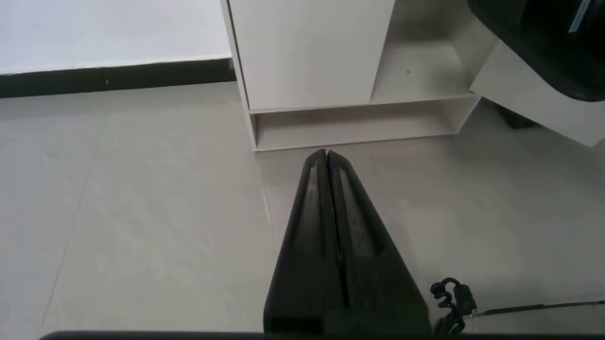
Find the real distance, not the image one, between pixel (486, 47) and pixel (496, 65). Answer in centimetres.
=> Best guess: 4.4 cm.
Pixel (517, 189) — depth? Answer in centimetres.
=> Close to 73.6 cm.
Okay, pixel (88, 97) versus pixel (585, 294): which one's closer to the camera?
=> It's pixel (585, 294).
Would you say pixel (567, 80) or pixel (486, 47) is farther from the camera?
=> It would be pixel (486, 47).
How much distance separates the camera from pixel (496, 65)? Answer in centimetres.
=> Estimated at 61.3 cm.
